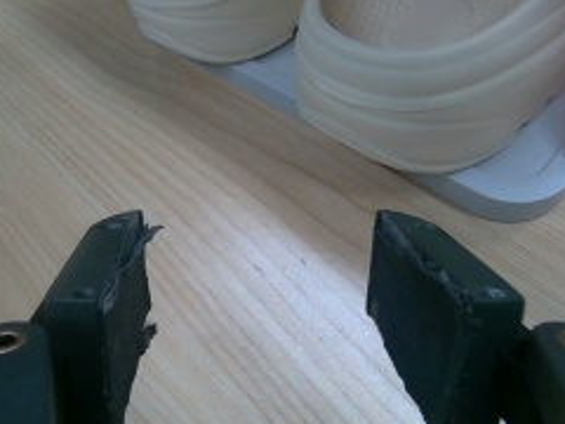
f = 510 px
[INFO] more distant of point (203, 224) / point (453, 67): point (203, 224)
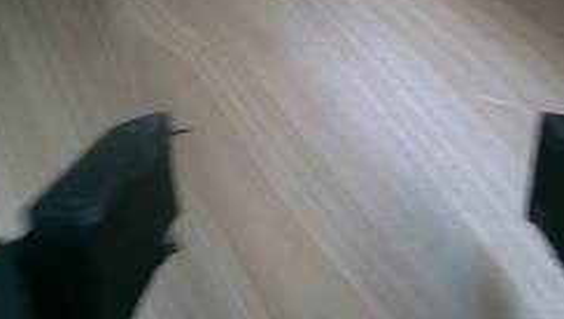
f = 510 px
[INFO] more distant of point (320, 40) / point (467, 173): point (320, 40)
